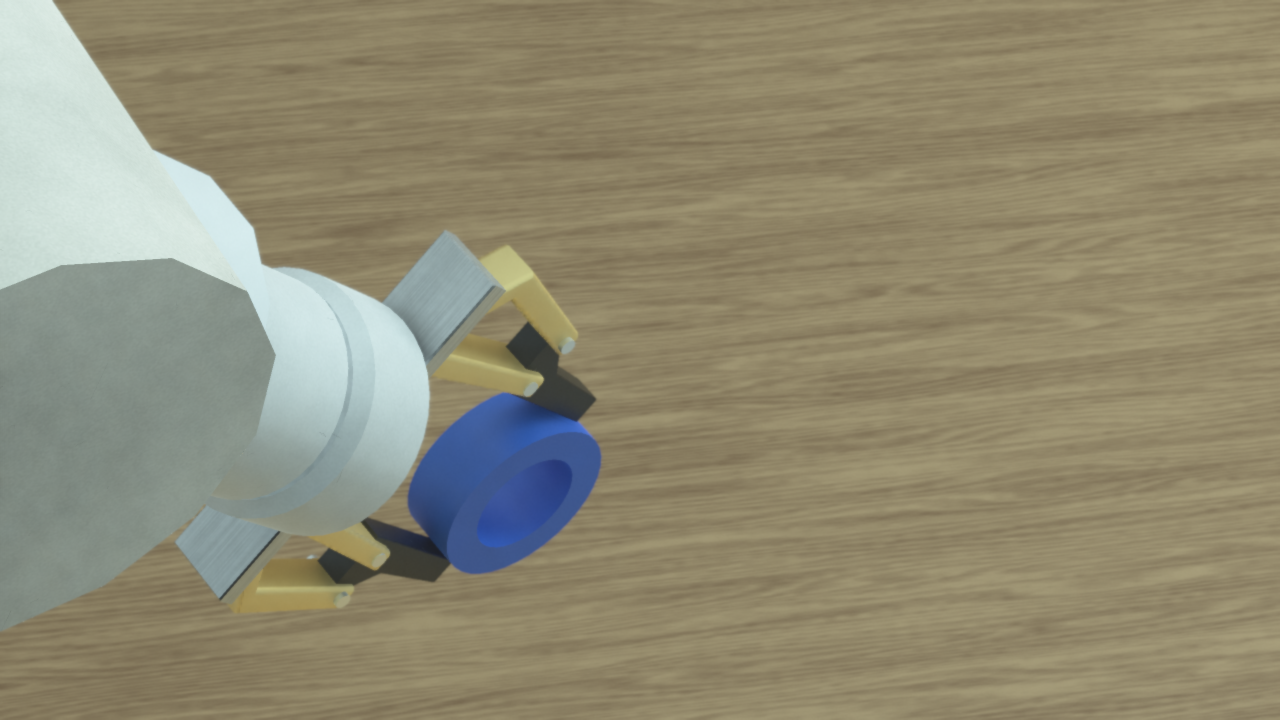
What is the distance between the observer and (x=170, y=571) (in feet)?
6.62

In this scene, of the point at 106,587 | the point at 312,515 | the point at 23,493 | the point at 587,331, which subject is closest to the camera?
the point at 23,493

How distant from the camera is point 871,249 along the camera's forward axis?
2237mm

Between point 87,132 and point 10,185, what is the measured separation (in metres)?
0.03

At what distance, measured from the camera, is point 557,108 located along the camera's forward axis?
90.59 inches

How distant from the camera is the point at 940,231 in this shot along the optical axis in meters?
2.25

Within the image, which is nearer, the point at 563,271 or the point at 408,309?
the point at 408,309

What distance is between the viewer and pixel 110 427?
60.0 cm

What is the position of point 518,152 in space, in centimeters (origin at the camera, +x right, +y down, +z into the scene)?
(-9.1, -15.6, 227.1)

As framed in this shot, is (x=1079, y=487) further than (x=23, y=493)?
Yes

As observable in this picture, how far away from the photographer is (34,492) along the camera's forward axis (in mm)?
602

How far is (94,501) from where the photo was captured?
2.018 ft

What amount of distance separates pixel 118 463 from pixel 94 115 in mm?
70

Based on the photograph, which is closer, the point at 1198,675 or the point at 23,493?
the point at 23,493

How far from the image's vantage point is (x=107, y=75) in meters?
2.29

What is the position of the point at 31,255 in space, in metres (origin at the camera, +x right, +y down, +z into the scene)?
(-0.112, -0.019, 0.557)

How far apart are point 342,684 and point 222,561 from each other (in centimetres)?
122.3

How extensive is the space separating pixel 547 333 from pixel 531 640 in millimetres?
1237

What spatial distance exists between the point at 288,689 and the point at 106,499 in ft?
4.49

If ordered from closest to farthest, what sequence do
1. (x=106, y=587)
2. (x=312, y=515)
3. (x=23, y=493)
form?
(x=23, y=493) < (x=312, y=515) < (x=106, y=587)

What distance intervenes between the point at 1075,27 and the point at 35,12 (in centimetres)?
184.5

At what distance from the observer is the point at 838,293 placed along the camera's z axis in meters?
2.21

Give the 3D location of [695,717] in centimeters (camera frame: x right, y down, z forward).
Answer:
(3.6, 23.3, 197.7)
